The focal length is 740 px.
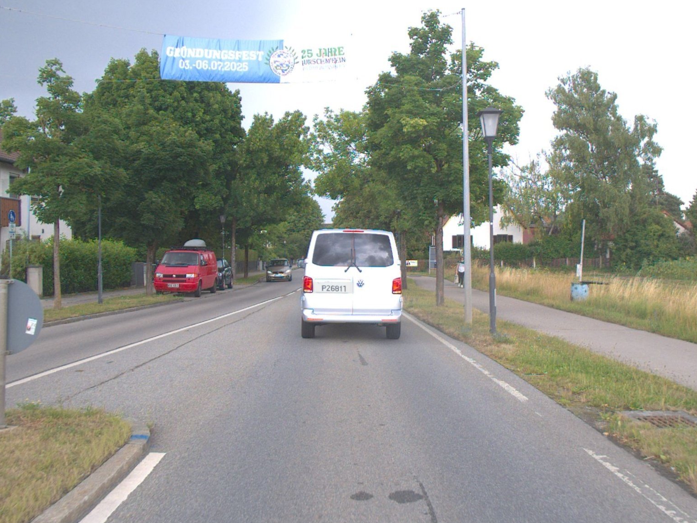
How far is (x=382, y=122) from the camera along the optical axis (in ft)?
69.6

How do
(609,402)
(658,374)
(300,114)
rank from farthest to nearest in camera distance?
(300,114)
(658,374)
(609,402)

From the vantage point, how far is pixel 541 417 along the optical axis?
6.96 m

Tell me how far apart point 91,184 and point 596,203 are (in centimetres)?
5232

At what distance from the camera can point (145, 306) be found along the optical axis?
24.1 metres

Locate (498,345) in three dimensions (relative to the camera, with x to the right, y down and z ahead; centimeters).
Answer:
(257, 136, 1256)

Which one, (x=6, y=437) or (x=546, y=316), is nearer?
(x=6, y=437)

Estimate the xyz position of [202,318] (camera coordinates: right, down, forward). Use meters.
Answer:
(-3.73, 1.38, 18.97)

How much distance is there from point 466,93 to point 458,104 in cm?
40

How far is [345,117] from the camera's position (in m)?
31.6

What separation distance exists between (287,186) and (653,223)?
33.3 meters

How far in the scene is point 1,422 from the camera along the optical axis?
6185mm

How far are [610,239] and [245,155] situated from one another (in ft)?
130

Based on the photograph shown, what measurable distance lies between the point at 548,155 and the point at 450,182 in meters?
45.3

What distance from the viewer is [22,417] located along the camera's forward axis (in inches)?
252

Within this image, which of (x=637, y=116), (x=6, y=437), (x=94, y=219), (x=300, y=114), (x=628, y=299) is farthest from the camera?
(x=637, y=116)

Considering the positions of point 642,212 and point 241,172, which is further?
point 642,212

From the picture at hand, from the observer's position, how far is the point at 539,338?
13324mm

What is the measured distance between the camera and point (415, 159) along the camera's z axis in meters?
20.9

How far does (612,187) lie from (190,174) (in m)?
44.5

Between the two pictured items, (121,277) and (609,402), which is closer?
(609,402)

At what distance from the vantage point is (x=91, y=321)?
18.9 metres

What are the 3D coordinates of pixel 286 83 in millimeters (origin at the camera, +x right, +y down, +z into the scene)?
(-1406, -3852, 16673)
